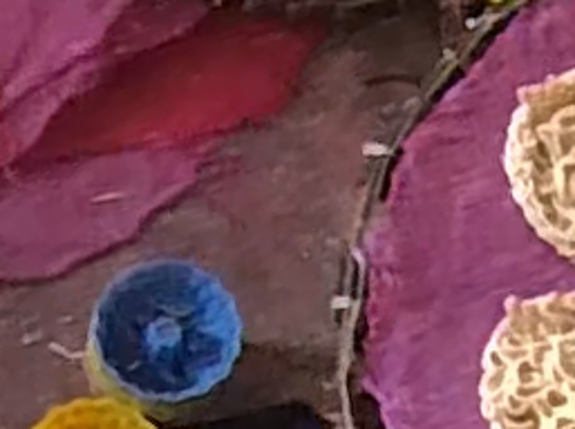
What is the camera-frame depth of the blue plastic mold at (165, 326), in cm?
57.2
